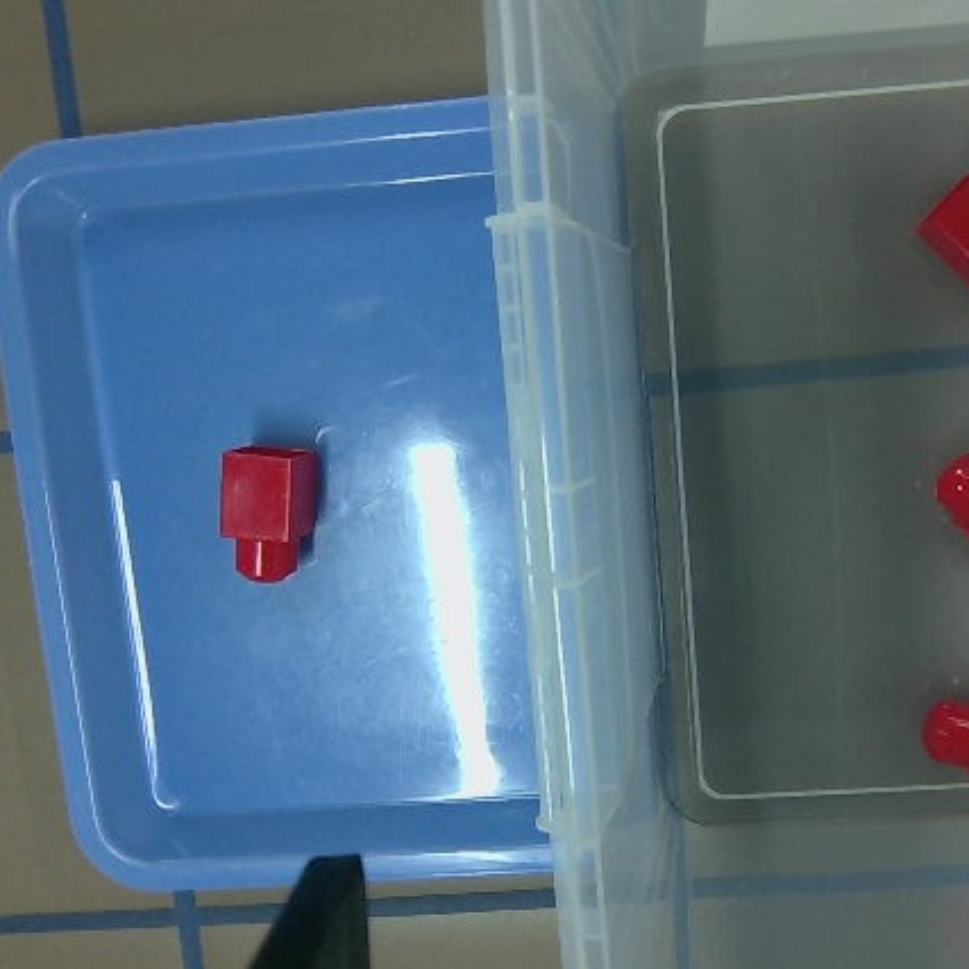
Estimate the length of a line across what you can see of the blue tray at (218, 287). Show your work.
Actual size ≈ 33.7 cm
Edge pixels: (233, 125), (292, 874)
Apparent size = √((292 − 233)² + (874 − 125)²) = 751 px
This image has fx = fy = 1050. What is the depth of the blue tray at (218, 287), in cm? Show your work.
Distance = focal length × actual size / apparent size = 1050 × 33.7 / 751 = 47.1 cm
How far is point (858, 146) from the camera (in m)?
0.443
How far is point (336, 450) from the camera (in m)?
0.480
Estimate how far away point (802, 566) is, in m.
0.469
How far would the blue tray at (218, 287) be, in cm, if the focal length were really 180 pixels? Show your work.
Distance = focal length × actual size / apparent size = 180 × 33.7 / 751 = 8.1 cm
